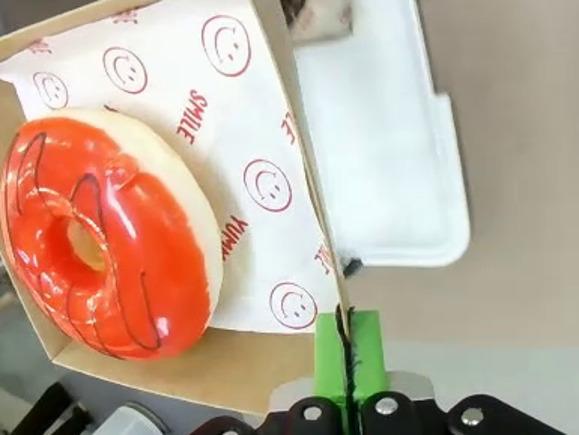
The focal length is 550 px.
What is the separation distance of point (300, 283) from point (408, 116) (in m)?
0.380

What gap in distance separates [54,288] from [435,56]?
0.419 meters

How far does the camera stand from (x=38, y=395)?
13.108 feet

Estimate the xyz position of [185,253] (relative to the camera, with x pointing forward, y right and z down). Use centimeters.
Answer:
(16.2, -3.1, 1.1)

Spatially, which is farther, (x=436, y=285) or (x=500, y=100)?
(x=436, y=285)

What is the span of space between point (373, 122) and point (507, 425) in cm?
47.6

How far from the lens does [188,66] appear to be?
0.160m

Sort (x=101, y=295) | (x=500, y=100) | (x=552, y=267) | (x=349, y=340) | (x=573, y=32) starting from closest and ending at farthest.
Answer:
(x=349, y=340) → (x=101, y=295) → (x=573, y=32) → (x=500, y=100) → (x=552, y=267)

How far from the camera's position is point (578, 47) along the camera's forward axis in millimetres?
422

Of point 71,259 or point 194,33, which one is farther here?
point 71,259

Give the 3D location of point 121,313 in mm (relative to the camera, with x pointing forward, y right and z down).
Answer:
(172, -55, 32)

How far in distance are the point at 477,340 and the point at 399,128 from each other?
10.93 inches

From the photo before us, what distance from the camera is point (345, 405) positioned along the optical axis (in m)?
0.116

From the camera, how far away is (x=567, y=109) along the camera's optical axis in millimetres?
453

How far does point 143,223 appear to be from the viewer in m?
0.155

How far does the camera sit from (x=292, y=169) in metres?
0.162

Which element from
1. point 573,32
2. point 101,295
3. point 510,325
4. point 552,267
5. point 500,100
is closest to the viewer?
point 101,295

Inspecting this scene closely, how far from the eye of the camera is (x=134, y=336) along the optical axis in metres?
0.177

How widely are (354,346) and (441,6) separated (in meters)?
0.420

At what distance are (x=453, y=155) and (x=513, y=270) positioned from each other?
6.06 inches

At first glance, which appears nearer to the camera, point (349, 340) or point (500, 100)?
point (349, 340)

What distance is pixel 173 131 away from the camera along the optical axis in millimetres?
175

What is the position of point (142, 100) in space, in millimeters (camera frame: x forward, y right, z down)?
(174, -49, -39)
